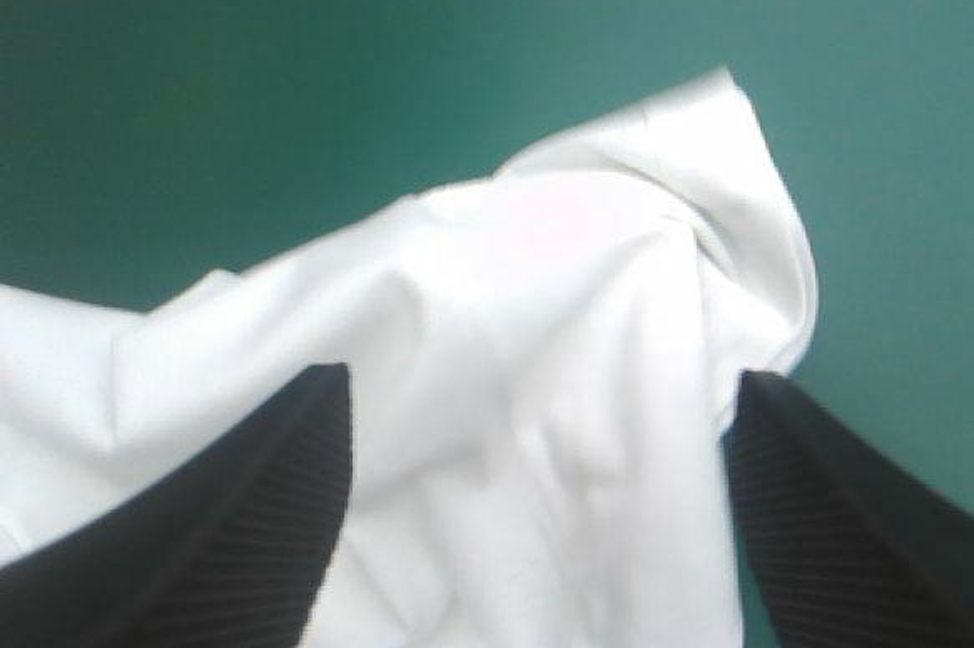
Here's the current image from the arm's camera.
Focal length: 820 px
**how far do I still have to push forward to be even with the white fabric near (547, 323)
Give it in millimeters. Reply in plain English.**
To be level with the white fabric near (547, 323), the gripper must still advance 88 mm.

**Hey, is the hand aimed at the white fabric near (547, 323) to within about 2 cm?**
no

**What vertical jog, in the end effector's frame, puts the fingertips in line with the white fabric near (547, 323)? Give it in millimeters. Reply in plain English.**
For the arm to point straight at the white fabric near (547, 323), its up/down shift in the gripper's own frame is 31 mm down.

